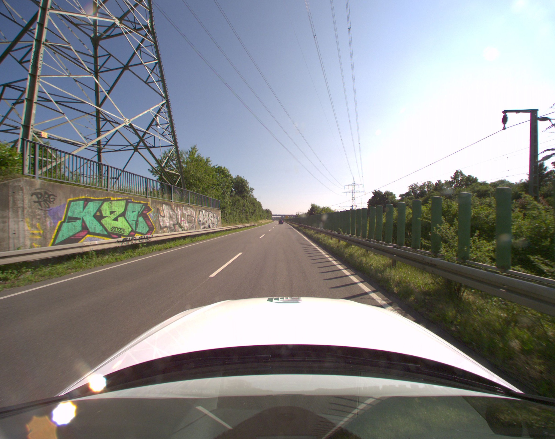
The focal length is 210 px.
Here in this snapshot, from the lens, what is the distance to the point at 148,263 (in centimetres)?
749

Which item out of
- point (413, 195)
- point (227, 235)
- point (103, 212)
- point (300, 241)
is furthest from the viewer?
point (413, 195)

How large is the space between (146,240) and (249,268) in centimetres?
664

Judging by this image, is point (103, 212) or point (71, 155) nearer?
point (71, 155)

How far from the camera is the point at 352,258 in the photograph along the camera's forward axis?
24.6 feet

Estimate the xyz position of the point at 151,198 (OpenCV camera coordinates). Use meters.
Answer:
(-7.38, -1.08, 11.76)

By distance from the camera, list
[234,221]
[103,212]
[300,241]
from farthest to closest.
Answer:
[234,221] → [300,241] → [103,212]

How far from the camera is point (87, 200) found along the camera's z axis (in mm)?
7670

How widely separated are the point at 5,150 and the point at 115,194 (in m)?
3.17

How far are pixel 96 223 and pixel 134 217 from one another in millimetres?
2087

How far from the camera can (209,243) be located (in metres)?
13.9

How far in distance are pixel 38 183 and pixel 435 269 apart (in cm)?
1055

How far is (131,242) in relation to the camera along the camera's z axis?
30.1ft

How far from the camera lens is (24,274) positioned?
5.64 m

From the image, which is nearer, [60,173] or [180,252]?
[60,173]

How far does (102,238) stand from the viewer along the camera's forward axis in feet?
26.9

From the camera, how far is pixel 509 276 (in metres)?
2.65

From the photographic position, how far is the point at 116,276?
5736mm

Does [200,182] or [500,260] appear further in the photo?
[200,182]

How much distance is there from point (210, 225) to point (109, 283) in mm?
15486

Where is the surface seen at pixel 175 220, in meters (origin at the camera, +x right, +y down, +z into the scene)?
(-7.04, 0.14, 13.75)

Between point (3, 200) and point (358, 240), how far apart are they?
1067cm

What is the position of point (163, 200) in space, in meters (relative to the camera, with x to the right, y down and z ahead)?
(-7.44, -1.10, 13.09)
